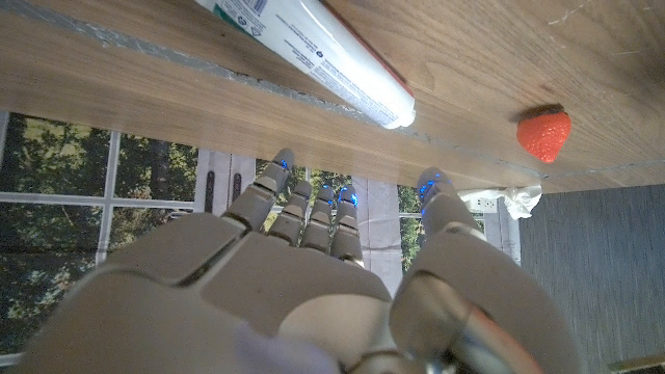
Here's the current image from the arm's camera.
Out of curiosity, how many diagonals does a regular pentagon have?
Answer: A regular pentagon has five diagonals.
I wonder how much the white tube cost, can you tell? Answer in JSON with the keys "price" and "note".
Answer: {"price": null, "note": "The photo doesn't show what the tube cost, so I can't tell."}
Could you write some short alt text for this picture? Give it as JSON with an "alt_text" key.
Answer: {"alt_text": "A robotic hand with blue-lit fingertips reaches toward a wooden surface with objects on it."}
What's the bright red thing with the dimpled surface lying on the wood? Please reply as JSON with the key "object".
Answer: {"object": "strawberry"}
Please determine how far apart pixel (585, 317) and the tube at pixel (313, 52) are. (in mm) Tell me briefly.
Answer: The actual distance between pixel (585, 317) and the tube at pixel (313, 52) is close to 1884 mm.
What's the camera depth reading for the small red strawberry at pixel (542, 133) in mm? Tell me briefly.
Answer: The range from the camera to the small red strawberry at pixel (542, 133) is 232 mm.
